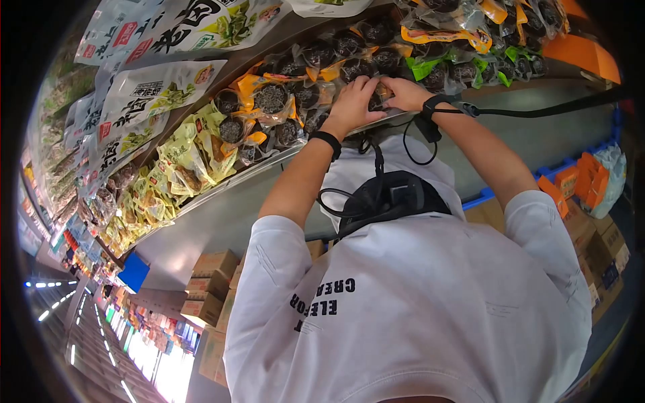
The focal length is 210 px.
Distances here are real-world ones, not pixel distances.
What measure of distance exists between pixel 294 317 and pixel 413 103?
43.0cm

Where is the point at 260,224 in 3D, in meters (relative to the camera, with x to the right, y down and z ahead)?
(-0.102, 0.027, 0.277)

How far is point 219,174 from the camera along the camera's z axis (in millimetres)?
561

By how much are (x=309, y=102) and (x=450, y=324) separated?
0.54 metres

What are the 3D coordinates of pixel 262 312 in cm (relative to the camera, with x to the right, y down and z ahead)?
(-7.6, 11.5, 19.1)

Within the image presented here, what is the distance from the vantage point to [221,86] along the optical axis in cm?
40.1

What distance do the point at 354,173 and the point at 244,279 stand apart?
397 mm

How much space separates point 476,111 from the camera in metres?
0.18

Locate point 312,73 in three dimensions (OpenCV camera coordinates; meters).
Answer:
(-0.052, -0.326, 0.433)

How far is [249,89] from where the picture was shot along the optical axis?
440mm

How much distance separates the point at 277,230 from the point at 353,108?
0.975 feet

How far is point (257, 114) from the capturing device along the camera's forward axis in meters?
0.50

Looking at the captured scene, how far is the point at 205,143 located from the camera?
0.50 m

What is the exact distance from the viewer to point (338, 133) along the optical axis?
1.295 feet

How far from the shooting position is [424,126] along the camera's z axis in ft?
1.22

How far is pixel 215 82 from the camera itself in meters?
0.36
